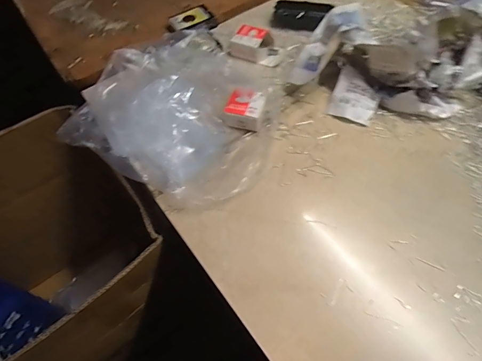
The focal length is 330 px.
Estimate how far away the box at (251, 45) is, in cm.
57.9
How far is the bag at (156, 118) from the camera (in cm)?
50.0
